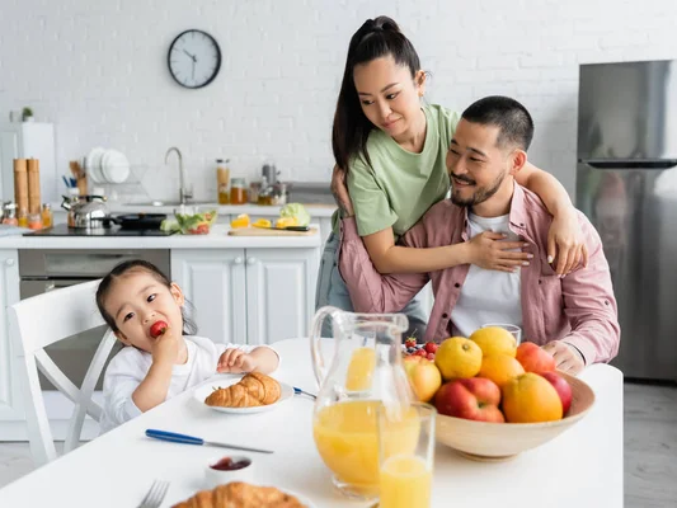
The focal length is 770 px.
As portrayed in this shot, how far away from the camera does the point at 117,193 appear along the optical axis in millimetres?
5423

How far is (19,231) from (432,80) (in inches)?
111

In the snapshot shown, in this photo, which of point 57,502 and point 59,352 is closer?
point 57,502

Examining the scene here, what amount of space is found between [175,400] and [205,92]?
13.9 ft

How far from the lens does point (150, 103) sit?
17.9 ft

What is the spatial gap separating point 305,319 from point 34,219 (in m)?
1.39

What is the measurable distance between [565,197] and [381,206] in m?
0.45

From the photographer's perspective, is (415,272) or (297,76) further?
(297,76)

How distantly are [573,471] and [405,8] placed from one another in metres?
4.38

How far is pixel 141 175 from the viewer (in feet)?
17.7

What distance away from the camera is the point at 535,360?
1.14m

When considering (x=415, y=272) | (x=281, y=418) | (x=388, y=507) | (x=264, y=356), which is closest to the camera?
(x=388, y=507)

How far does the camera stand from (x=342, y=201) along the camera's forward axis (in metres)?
2.05

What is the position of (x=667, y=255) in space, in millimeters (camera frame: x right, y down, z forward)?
(1790, 10, 4233)

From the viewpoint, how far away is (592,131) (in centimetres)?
421

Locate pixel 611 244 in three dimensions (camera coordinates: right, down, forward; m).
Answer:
(1.50, -0.05, 4.28)

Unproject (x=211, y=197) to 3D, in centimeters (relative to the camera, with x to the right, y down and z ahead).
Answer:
(-90, -40, 544)

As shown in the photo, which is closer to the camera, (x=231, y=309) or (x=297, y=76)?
(x=231, y=309)

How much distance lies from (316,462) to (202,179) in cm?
449

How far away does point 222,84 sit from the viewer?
5.35m

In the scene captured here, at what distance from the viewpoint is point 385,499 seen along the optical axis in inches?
35.5

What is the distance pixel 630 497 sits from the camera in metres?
2.82

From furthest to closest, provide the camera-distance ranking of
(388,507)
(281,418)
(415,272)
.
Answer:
(415,272)
(281,418)
(388,507)
